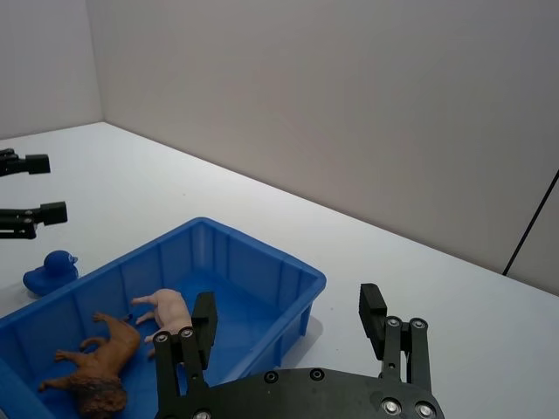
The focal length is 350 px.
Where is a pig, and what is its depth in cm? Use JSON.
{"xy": [171, 314], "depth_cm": 33.2}
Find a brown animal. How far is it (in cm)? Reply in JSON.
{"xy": [96, 386], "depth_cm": 25.3}
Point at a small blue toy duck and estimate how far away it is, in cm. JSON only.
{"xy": [58, 271], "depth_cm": 37.4}
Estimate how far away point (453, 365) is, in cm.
35.1
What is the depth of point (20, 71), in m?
0.703
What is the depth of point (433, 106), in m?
0.466
